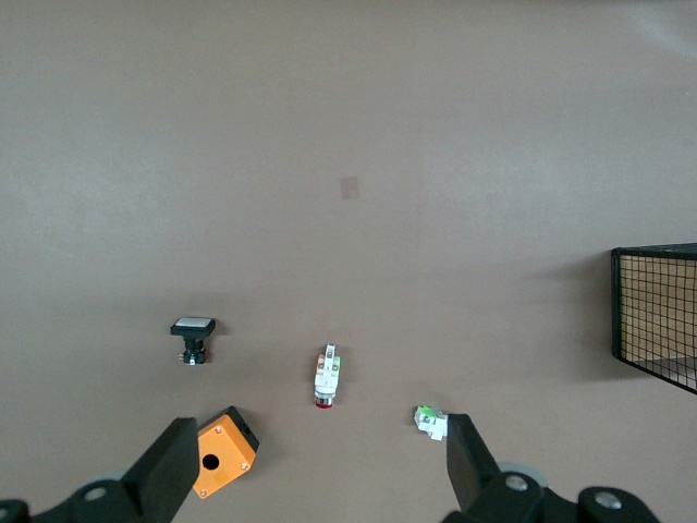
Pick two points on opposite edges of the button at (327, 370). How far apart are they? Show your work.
Real size ≈ 8.6 cm
Endpoints: (322, 408), (331, 344)
Size in pixels = sqrt((331 - 322)^2 + (408 - 344)^2) = 65 px
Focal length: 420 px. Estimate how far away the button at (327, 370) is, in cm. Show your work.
Distance from the camera = focal length * real size / size in pixels = 420 * 8.6 / 65 = 55.6 cm
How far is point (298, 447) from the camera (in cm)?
60.1
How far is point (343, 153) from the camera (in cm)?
56.7
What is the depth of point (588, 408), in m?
0.603
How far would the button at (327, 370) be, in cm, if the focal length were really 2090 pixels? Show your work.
Distance from the camera = focal length * real size / size in pixels = 2090 * 8.6 / 65 = 276.5 cm
